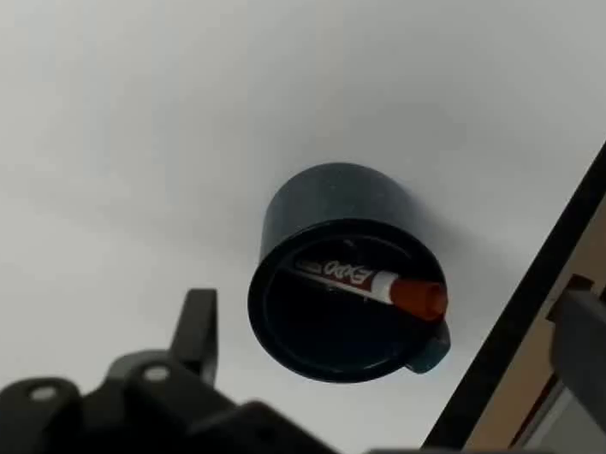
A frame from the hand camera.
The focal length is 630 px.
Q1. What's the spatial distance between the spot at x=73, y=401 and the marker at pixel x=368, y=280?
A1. about 24.0 centimetres

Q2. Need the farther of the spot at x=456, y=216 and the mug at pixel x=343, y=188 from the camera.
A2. the spot at x=456, y=216

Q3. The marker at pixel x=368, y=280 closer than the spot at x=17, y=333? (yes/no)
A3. yes

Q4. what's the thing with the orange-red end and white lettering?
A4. It's an Expo marker.

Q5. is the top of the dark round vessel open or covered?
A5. open

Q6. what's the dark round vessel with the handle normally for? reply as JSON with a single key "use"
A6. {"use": "holding drinks"}

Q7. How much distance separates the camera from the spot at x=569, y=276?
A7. about 133.3 centimetres

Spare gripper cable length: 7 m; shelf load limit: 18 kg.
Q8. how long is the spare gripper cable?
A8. The spare gripper cable is 7 m long.

